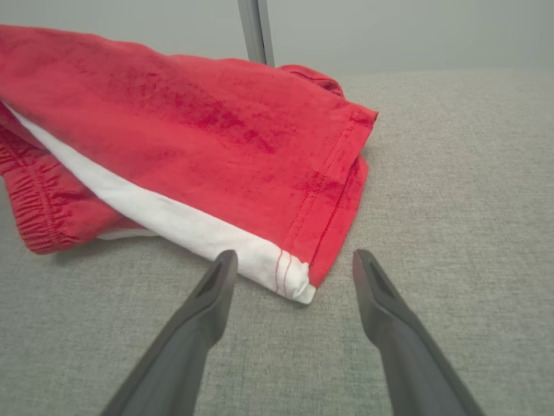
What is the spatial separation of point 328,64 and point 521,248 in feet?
2.037

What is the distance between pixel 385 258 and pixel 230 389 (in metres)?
0.095

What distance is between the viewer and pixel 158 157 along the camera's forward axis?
16.3cm

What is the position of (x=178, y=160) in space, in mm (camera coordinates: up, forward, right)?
(26, 164, -55)

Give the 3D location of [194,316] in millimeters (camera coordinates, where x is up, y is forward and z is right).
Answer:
(-29, 76, -22)

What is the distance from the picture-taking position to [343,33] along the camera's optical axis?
0.614 meters

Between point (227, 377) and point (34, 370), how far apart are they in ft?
0.317

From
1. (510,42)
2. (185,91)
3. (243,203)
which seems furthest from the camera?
(510,42)

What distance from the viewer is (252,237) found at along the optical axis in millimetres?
142

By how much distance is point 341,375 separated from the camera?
10.9 cm

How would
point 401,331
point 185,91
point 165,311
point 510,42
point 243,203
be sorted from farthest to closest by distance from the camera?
1. point 510,42
2. point 185,91
3. point 243,203
4. point 165,311
5. point 401,331

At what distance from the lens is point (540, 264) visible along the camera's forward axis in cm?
12.9

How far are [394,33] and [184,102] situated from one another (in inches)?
23.06

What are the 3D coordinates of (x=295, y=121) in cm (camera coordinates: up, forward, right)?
(5.5, 18.8, 1.2)

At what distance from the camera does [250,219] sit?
0.153m

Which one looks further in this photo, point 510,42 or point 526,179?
point 510,42

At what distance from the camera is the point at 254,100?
18.9 cm

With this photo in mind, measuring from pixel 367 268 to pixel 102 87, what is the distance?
0.185m

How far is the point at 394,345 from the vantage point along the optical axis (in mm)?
69

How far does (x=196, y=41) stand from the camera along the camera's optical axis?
68.3cm

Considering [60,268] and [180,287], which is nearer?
[180,287]

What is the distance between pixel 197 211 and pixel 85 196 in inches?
2.76
